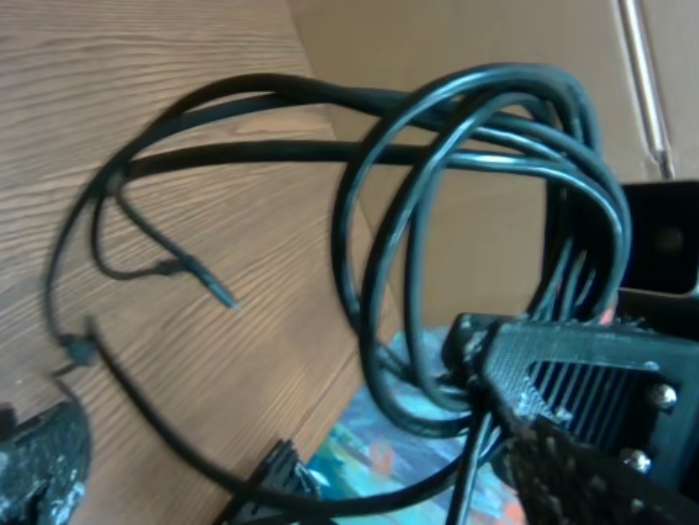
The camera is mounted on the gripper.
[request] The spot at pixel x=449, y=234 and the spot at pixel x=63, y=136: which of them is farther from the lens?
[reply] the spot at pixel x=449, y=234
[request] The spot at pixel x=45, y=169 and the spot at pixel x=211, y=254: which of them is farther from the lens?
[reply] the spot at pixel x=211, y=254
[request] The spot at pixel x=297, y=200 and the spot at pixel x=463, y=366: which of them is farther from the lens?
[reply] the spot at pixel x=297, y=200
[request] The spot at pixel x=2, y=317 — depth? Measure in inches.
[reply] 13.1 inches
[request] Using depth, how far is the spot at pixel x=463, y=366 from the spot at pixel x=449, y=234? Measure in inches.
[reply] 27.7 inches
